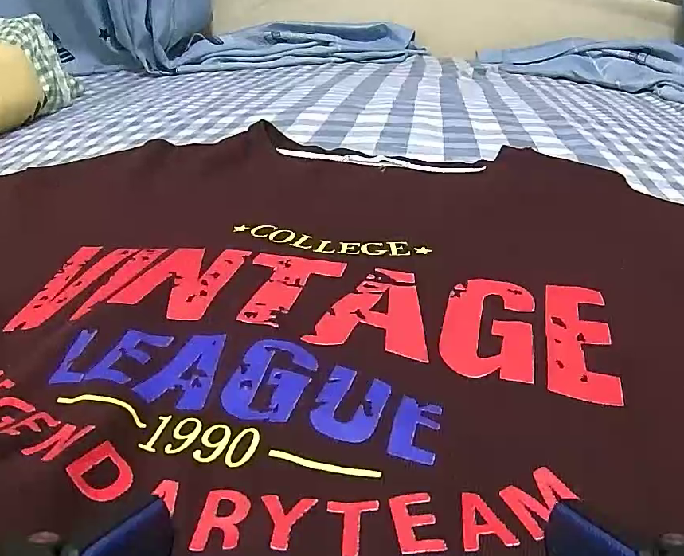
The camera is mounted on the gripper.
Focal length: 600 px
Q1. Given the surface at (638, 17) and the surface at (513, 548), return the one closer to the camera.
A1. surface at (513, 548)

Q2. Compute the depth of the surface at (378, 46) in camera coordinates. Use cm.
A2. 122.0

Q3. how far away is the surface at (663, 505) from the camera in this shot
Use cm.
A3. 14.0

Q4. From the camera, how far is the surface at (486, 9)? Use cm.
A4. 126.5

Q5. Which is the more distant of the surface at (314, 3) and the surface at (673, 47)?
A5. surface at (314, 3)

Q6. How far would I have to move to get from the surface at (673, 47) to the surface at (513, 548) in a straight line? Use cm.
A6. 129.2

